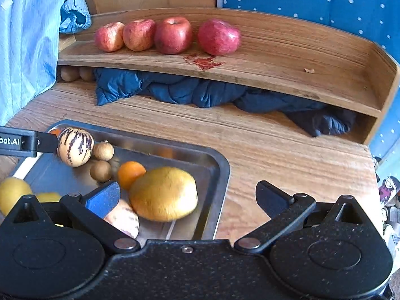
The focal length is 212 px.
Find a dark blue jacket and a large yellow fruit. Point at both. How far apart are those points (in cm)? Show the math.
Dark blue jacket: pixel (185, 92), depth ≈ 33.9 cm
Large yellow fruit: pixel (164, 193), depth ≈ 18.0 cm
Gap across the image ≈ 11.9 cm
Depth gap = 33.9 - 18.0 = 15.9 cm
Straight-line distance = √(gap across the image² + depth gap²) = √(11.9² + 15.9²) = 19.9 cm
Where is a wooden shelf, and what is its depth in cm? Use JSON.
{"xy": [284, 61], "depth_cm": 30.0}
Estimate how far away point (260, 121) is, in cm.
30.6
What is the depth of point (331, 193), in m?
0.20
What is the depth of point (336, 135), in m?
0.27
